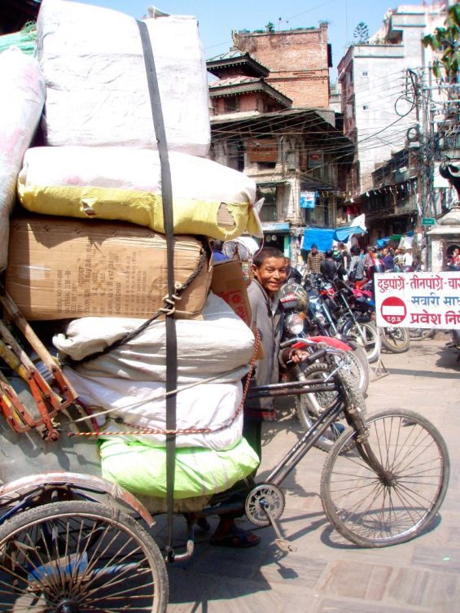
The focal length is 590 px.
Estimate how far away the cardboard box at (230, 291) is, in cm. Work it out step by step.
Edges: (237, 260), (248, 326)
Actual span ≈ 35.0 cm
Apparent span = √((248 − 237)² + (326 − 260)²) = 67 px
Depth = focal length × actual span / apparent span = 590 × 35.0 / 67 = 308.2 cm
